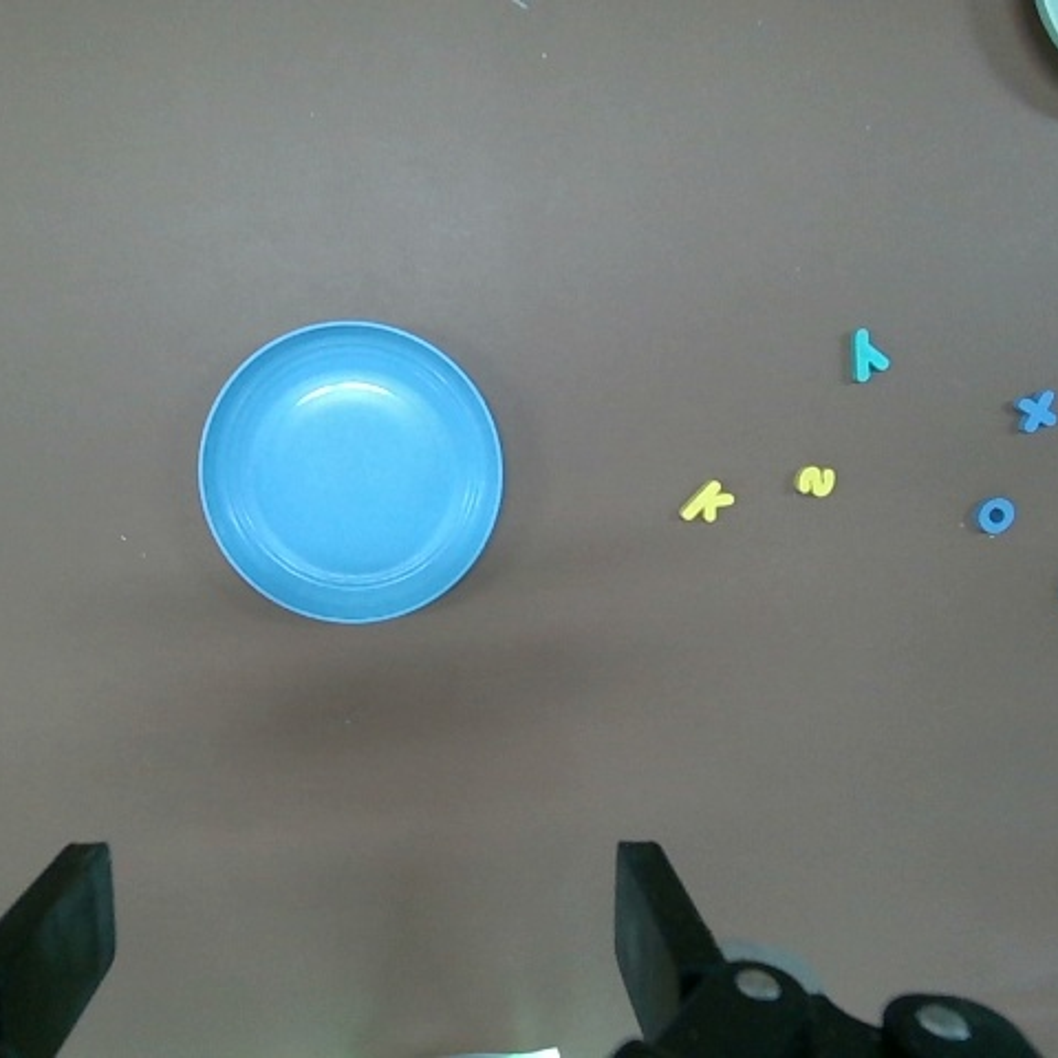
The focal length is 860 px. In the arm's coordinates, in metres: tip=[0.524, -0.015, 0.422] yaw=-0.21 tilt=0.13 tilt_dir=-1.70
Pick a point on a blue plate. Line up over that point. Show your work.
Blue plate: at (349, 452)
Where the gripper would land: (398, 493)
Gap right in the image ≈ -0.032 m
Gap up in the image ≈ 0.028 m
Image right, in the arm's axes = (cos(yaw), sin(yaw)) = (cos(-0.21), sin(-0.21)) = (0.978, -0.208)
Image up, in the arm's axes = (-sin(yaw), cos(yaw)) = (0.208, 0.978)
Move = gap right · image right + gap up · image up = -0.032 · (0.978, -0.208) + 0.028 · (0.208, 0.978) = (-0.025, 0.034) m
Target = tip + move = (0.524, -0.015) + (-0.025, 0.034) = (0.499, 0.019) m
Length of the move = √((-0.025)² + 0.034²) = 0.042 m
Lined up to begin with (within 0.02 m)? 0.042 ≥ 0.02, so no
